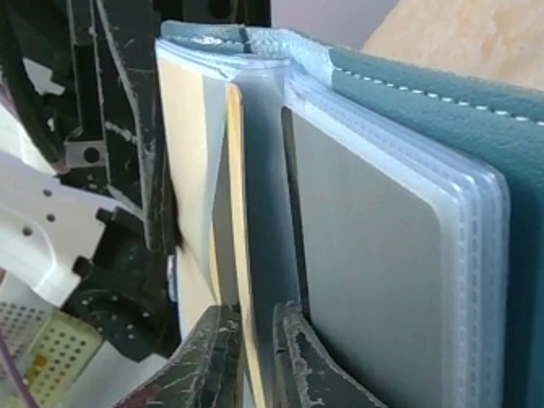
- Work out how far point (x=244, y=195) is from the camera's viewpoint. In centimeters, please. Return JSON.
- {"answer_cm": 14.0}
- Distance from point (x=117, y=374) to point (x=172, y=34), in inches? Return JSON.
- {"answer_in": 28.7}
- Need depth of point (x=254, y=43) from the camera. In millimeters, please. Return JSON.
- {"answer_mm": 149}
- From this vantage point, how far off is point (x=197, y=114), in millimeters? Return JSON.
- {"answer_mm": 155}
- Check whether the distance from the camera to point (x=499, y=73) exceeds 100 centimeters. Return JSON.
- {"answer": false}
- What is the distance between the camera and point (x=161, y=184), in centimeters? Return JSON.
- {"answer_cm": 19.0}
